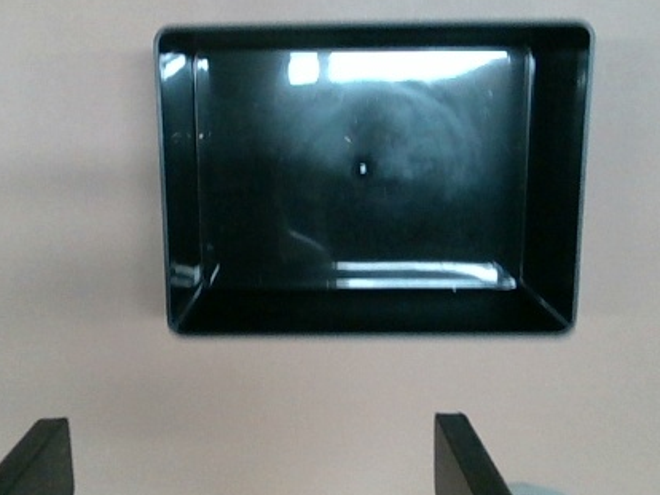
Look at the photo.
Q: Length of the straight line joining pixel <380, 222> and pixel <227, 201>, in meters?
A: 0.143
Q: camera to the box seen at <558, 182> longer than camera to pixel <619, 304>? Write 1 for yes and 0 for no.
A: 0
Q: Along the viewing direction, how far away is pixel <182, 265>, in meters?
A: 0.526
